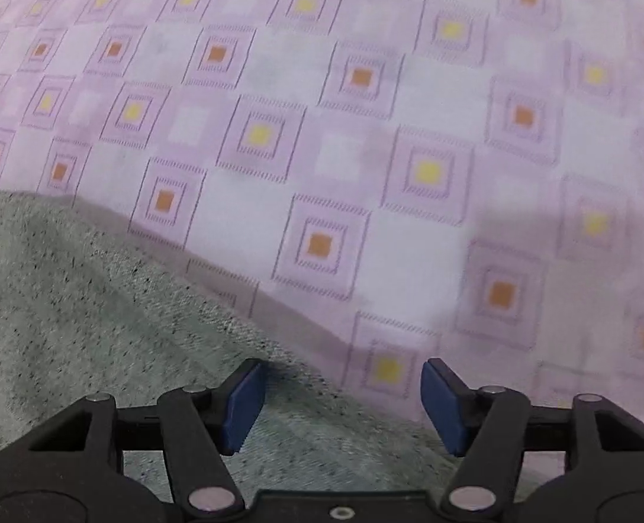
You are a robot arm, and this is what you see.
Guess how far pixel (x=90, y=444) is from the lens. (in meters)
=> 0.075 m
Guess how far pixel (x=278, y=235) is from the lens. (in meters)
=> 0.198 m
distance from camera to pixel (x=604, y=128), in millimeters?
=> 187 mm
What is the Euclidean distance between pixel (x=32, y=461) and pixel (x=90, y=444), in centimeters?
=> 1.4 cm
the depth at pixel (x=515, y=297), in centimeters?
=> 17.8 cm
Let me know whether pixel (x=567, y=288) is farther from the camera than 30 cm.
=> no
